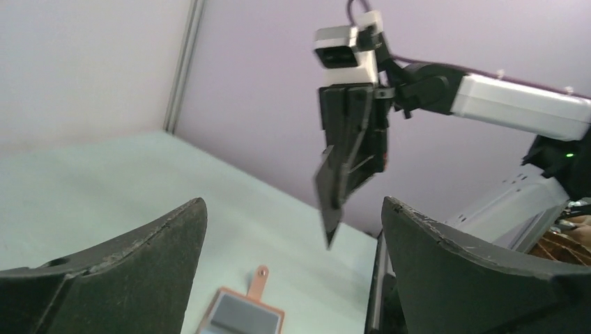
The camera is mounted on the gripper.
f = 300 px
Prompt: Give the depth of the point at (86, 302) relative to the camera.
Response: The depth is 6.4 cm.

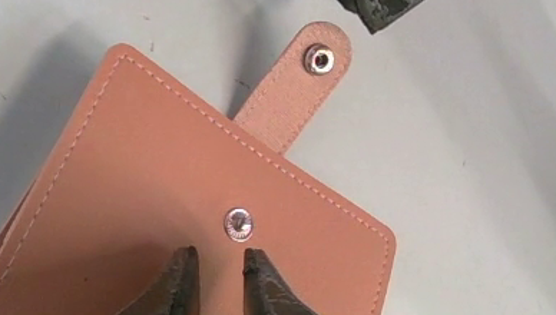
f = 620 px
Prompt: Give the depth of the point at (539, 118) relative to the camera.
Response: The depth is 32.6 cm.

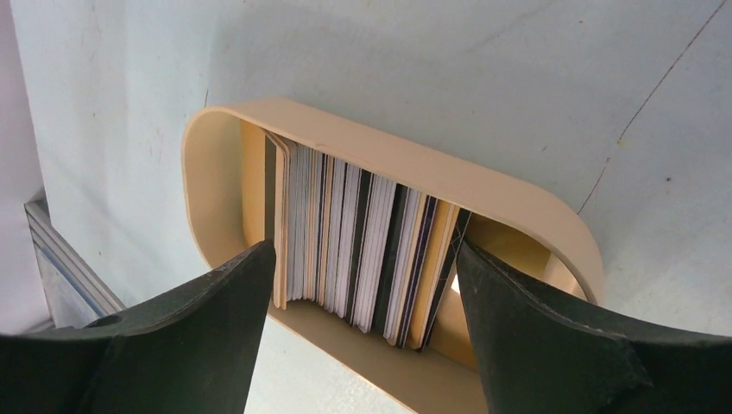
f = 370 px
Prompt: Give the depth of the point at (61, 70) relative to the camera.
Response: The depth is 31.1 cm.

